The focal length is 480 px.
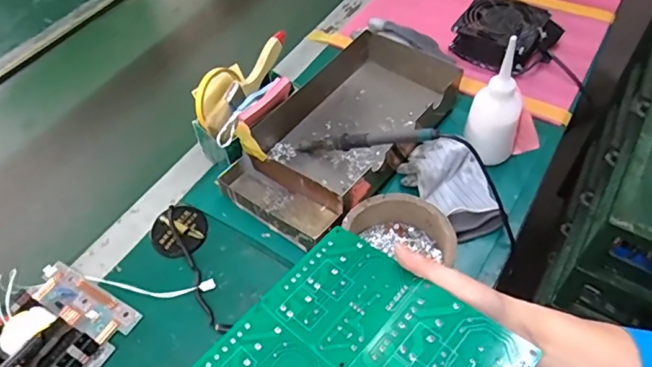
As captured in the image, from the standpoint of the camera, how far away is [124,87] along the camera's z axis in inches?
30.16

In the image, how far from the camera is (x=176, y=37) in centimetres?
85.2

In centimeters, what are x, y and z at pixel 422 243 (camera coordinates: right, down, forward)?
(11.4, 7.1, 56.4)

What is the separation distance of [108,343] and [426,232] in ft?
1.229

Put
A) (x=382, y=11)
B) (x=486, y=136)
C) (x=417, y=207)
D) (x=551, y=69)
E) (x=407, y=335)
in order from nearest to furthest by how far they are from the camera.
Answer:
(x=407, y=335) < (x=417, y=207) < (x=486, y=136) < (x=551, y=69) < (x=382, y=11)

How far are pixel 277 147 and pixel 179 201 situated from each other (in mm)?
150

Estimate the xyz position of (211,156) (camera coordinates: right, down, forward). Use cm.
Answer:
(-15.6, -3.7, 65.1)

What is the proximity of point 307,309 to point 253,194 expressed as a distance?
27.6cm

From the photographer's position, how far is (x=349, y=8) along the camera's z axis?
864 millimetres

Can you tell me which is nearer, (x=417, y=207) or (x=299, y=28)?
(x=417, y=207)

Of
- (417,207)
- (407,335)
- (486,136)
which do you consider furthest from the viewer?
(486,136)

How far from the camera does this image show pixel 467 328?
1.064ft

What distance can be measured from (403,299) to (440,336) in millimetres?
38

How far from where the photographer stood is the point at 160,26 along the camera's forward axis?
875 millimetres

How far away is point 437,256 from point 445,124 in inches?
8.95

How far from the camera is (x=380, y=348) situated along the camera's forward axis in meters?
0.329

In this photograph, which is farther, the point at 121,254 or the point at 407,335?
the point at 121,254

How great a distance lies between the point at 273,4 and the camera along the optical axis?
90.8 centimetres

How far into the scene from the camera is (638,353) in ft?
1.073

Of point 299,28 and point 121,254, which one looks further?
point 299,28

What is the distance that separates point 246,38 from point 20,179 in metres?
0.429

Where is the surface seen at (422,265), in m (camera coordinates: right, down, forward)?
(0.071, 0.060, 0.352)

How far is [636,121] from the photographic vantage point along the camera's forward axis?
83.6cm
